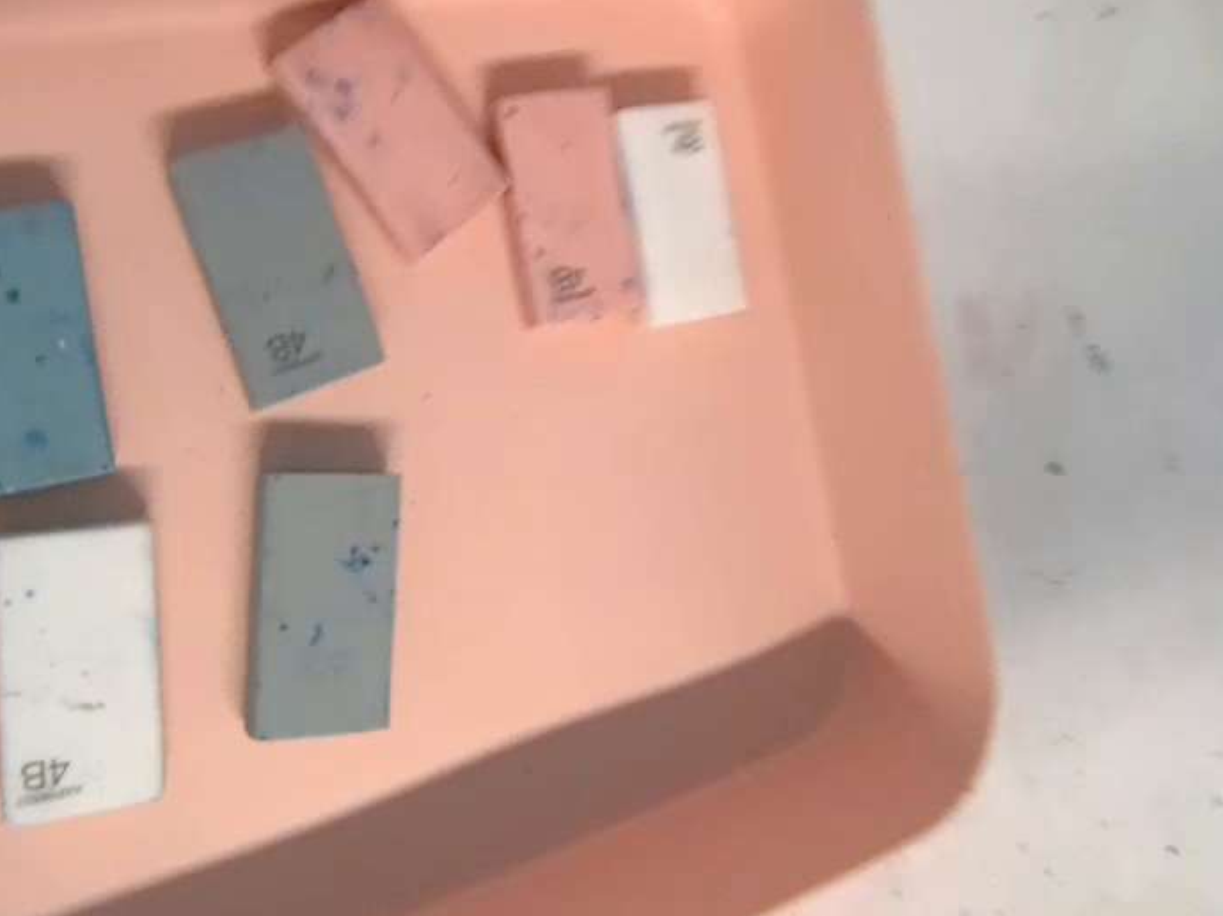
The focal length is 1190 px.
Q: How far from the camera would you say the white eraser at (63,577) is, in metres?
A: 0.198 metres
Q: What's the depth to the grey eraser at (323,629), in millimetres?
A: 215 millimetres
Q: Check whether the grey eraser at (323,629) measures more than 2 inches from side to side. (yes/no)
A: no
